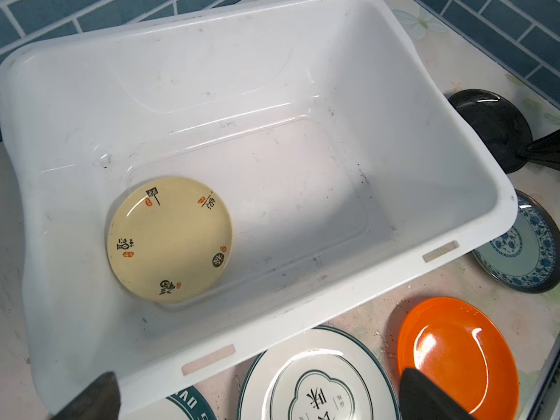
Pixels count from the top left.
(1) Should the end effector go left or right so it's aligned with the cream plate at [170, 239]?
A: left
B: right
Solution: A
(2) Quick check: fingertips to the cream plate, along the approach axis, how far?
A: 6 cm
B: 25 cm
C: 9 cm
D: 15 cm
Solution: B
